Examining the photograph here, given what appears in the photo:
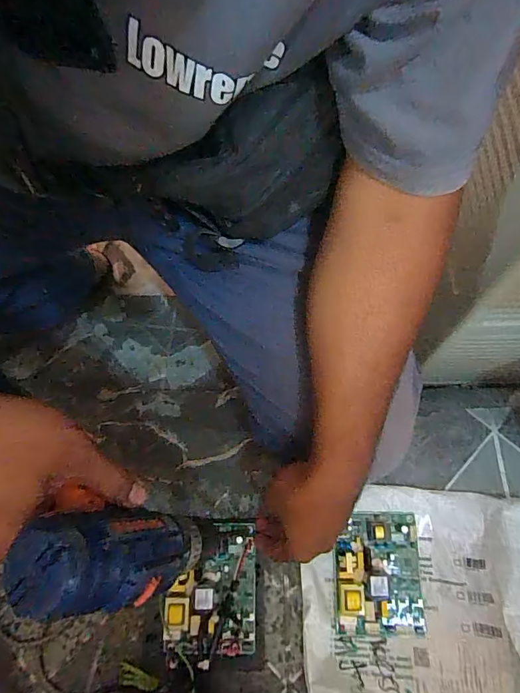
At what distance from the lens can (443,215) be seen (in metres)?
0.28

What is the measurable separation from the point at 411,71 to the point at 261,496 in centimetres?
46.3

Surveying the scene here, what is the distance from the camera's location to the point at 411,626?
1.553ft

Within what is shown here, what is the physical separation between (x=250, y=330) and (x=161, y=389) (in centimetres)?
26.4

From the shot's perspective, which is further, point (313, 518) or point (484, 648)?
point (484, 648)

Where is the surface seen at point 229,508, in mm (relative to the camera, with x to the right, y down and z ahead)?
(-38, 200, 527)

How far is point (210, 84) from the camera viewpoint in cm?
24.0

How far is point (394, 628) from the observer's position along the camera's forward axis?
1.554 feet

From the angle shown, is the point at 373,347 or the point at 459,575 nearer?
the point at 373,347

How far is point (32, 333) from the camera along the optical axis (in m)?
0.66

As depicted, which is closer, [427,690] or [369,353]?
[369,353]

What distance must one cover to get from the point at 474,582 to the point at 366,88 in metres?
0.51

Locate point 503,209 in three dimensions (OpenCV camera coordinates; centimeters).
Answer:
(19.6, -11.0, 33.7)

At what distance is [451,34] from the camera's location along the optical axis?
20.2 cm

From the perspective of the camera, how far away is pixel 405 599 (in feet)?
1.58

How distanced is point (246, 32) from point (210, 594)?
49.4cm

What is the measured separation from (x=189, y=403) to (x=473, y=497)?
0.38 meters

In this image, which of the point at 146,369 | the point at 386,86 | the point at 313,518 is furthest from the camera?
the point at 146,369

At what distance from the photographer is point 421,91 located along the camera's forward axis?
0.22m

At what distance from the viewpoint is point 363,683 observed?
455 millimetres

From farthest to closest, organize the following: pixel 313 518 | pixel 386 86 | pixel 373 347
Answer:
pixel 313 518, pixel 373 347, pixel 386 86

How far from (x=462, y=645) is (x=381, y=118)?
0.53 metres

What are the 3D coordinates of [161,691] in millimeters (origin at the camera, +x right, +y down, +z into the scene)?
(-99, 347, 431)
